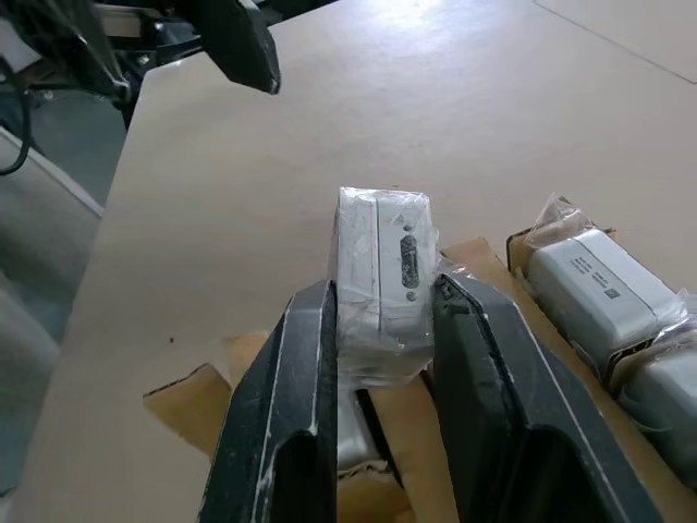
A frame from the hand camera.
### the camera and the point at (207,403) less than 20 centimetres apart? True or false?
True

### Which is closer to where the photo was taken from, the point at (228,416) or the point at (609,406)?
The point at (228,416)

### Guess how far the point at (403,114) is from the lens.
29.1 centimetres

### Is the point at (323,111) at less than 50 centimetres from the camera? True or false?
True

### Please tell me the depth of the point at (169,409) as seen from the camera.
13.5 centimetres

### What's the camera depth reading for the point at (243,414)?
6.1 centimetres

